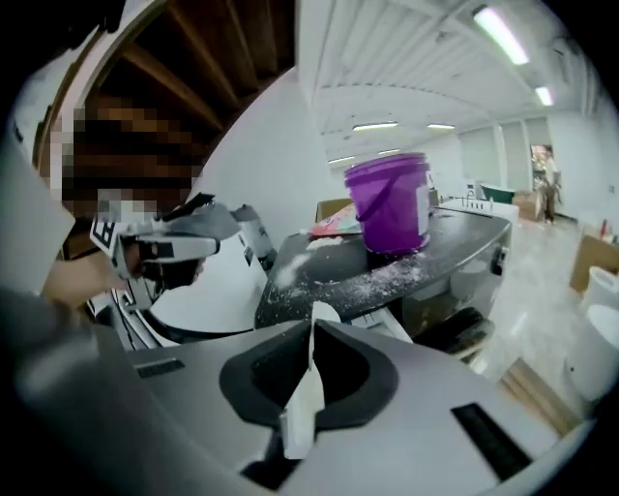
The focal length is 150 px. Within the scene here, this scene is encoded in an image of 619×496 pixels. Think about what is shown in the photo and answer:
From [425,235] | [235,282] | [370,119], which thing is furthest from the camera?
[370,119]

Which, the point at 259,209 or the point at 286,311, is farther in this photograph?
the point at 259,209

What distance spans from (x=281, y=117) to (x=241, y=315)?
1.711 metres

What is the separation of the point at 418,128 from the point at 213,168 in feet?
17.464

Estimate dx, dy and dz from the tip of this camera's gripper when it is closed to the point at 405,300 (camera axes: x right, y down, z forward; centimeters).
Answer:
(12.6, 1.5, 5.7)

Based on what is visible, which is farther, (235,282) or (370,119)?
(370,119)

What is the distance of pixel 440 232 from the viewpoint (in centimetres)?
26.3

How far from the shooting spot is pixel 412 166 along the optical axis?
17.9cm

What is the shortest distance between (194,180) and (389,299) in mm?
1860

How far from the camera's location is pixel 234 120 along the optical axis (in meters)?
1.071

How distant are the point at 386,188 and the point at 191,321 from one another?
53.1 centimetres

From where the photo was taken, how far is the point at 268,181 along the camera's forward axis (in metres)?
1.365

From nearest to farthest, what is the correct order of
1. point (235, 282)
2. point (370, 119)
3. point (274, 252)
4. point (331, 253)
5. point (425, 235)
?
point (425, 235) < point (331, 253) < point (235, 282) < point (274, 252) < point (370, 119)

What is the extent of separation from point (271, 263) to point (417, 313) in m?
1.090

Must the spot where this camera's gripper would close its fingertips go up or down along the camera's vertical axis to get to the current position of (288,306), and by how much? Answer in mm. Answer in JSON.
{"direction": "down", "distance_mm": 32}

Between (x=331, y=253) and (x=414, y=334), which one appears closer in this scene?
(x=414, y=334)

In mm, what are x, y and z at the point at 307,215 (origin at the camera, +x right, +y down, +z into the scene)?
(-65, -354, 1556)

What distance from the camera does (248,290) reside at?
43.9cm

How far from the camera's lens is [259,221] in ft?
4.038

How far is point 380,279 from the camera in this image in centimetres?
19.8

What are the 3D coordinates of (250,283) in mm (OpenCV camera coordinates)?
(-211, 120, 467)

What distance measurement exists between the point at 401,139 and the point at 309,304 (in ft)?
19.342

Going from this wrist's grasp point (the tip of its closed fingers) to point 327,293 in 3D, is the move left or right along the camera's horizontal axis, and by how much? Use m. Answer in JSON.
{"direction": "right", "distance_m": 0.028}

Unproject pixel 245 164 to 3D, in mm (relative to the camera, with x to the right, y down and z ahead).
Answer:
(-677, -838, 1261)

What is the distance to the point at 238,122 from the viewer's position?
1.095 meters

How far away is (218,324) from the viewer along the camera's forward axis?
1.085ft

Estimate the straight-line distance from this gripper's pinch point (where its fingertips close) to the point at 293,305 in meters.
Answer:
0.103
